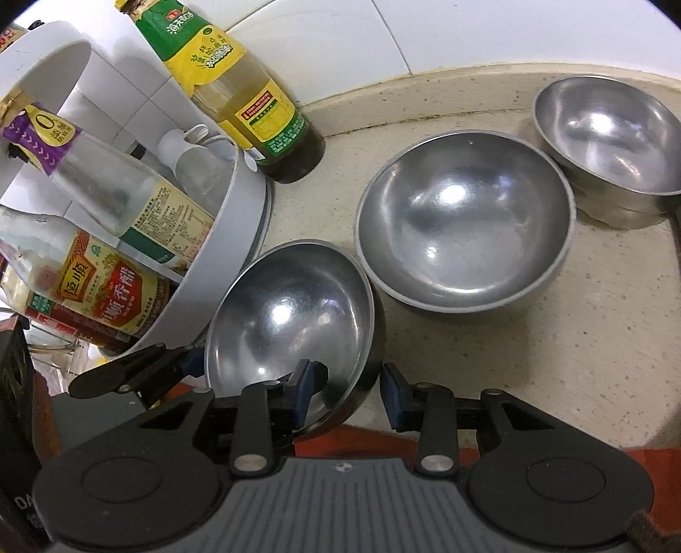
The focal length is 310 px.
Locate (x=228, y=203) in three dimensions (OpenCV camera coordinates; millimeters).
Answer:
(-97, -75, 251)

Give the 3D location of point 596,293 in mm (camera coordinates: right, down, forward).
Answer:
(144, 1, 140)

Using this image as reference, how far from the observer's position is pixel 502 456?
0.178 feet

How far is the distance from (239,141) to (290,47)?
0.356 feet

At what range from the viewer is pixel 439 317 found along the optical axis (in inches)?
5.53

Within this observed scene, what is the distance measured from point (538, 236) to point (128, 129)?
57.3 cm

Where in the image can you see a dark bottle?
(256, 106)

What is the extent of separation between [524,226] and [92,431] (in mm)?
245

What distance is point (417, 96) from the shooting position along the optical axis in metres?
0.246

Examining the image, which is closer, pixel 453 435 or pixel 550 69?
pixel 453 435

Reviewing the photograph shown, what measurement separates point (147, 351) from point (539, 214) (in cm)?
25.5

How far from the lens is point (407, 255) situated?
17.8 centimetres

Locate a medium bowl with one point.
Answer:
(464, 221)

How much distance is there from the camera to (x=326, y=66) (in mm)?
253

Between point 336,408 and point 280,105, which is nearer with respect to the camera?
point 336,408

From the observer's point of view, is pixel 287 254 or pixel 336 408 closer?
pixel 336 408

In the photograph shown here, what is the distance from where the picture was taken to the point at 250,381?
0.172 meters

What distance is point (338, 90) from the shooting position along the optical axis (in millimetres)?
280

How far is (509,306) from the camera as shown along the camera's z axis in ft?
0.399

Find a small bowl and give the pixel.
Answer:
(613, 136)
